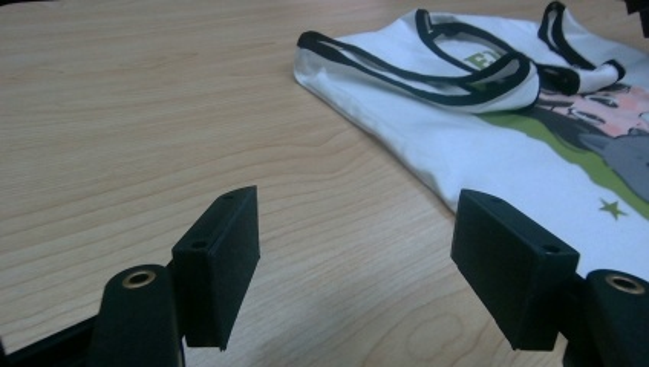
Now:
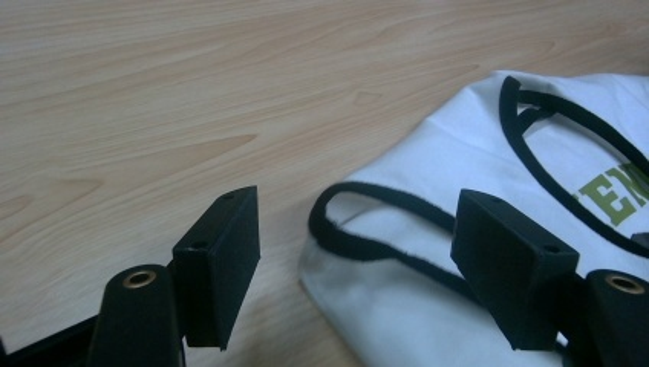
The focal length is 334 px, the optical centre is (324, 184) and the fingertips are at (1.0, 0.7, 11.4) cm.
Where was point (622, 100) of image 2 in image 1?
[504, 25]
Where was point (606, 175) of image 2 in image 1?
[482, 52]
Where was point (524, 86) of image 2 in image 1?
[437, 20]
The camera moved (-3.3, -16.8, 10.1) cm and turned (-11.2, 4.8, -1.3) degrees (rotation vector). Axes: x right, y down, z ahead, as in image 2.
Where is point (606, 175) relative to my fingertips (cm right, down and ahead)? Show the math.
Match in image 1: (482, 52)
Lens distortion: small
Without the rotation = (482, 52) rotated by (11.2, -4.8, 1.3) degrees = (467, -20)
Shift in y = -20 - 175 = -195 px
Pixels from centre = -20 - 184 = -204 px
Depth = (focal length * move down - pixels from centre * move ahead) / shift = (334 * (-16.8) - (-204) * 10.1) / (-195) = (-5611.2 - (-2060.4)) / (-195) = -3550.8 / (-195) = 18.2 cm
Right of the camera ≈ 15.6 cm
Down from the camera ≈ -0.5 cm
From the fingertips = (right, down, depth) - fingertips = (15.6, -0.5, 18.2) - (1.0, 0.7, 11.4) = (14.6, -1.2, 6.8) cm
Would the fingertips close on that exact spot? no
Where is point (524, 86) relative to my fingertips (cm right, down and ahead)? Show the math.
Match in image 1: (437, 20)
Lens distortion: small
Without the rotation = (437, 20) rotated by (11.2, -4.8, 1.3) degrees = (423, -62)
Shift in y = -62 - 86 = -148 px
Pixels from centre = -62 - 184 = -246 px
Depth = (focal length * move down - pixels from centre * move ahead) / shift = (334 * (-16.8) - (-246) * 10.1) / (-148) = (-5611.2 - (-2484.6)) / (-148) = -3126.6 / (-148) = 21.1 cm
Right of the camera ≈ 12.8 cm
Down from the camera ≈ -6.3 cm
From the fingertips = (right, down, depth) - fingertips = (12.8, -6.3, 21.1) - (1.0, 0.7, 11.4) = (11.8, -7.0, 9.7) cm
Would the fingertips close on that exact spot? no
